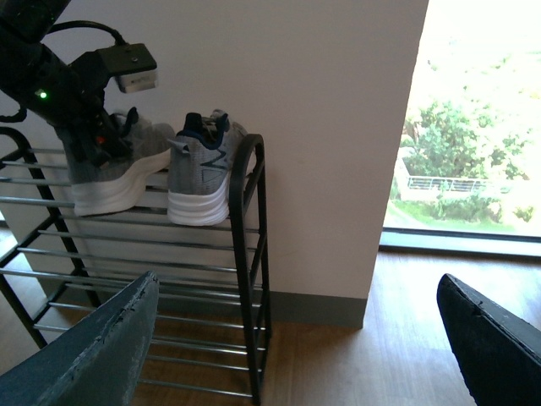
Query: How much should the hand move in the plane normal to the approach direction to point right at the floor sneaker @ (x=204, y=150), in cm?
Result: Left 8.5 centimetres, then down 6.7 centimetres.
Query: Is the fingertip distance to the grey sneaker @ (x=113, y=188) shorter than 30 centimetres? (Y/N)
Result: N.
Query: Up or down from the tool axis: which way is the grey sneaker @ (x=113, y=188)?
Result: Down.
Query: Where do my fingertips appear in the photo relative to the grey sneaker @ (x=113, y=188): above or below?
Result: Below.
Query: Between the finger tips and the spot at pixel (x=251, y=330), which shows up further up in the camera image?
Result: The finger tips.
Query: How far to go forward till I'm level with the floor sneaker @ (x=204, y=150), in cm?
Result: Around 29.0 centimetres.
